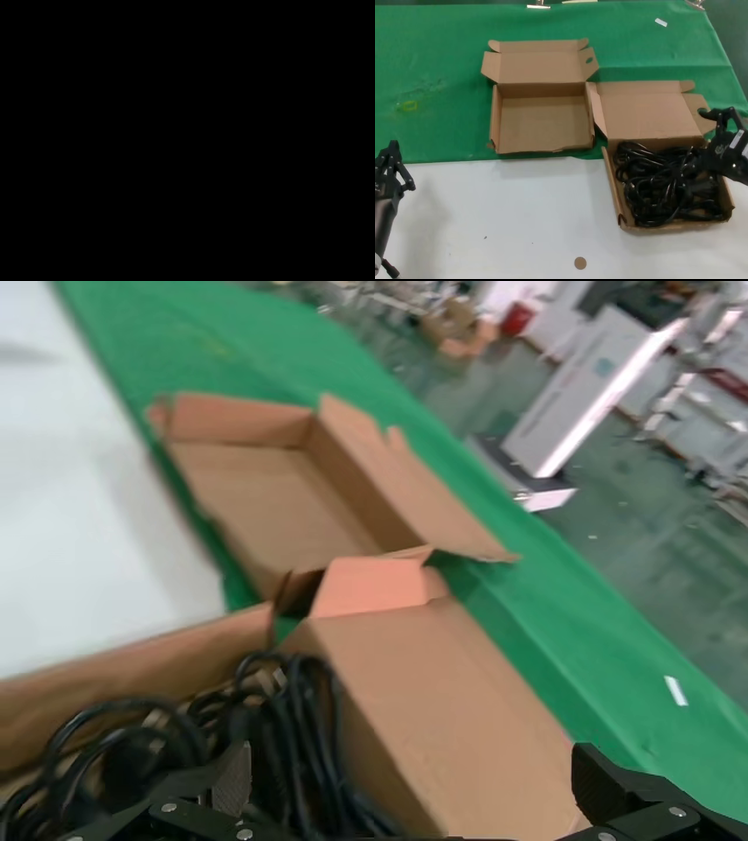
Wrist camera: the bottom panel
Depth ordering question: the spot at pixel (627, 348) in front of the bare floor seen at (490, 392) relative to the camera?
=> Yes.
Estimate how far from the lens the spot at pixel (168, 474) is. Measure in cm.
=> 45.1 centimeters.
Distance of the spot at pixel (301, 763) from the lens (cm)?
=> 27.9 centimeters.
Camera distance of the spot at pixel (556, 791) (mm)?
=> 382 millimeters.
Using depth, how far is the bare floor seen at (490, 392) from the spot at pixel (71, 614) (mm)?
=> 4584 millimeters.
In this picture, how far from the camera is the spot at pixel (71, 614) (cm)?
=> 31.3 centimeters.
